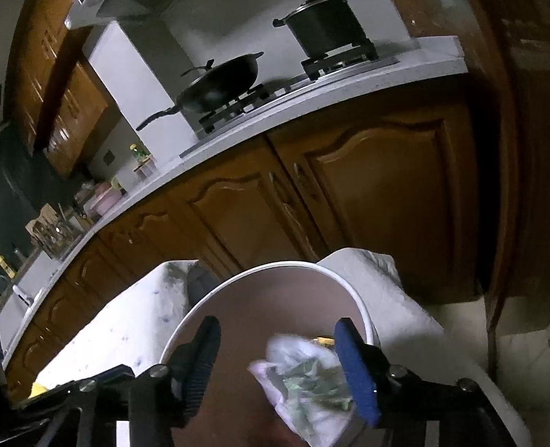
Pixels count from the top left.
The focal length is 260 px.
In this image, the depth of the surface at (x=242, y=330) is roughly 10.6 inches.
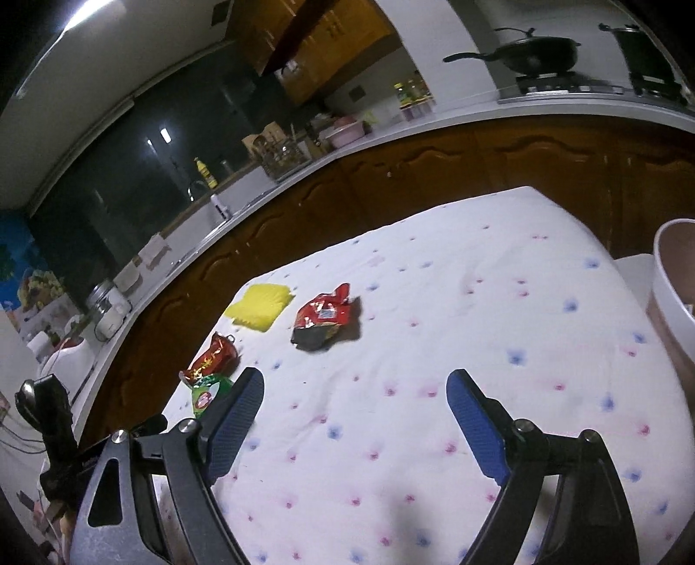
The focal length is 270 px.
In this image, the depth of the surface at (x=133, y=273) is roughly 54.3 inches.
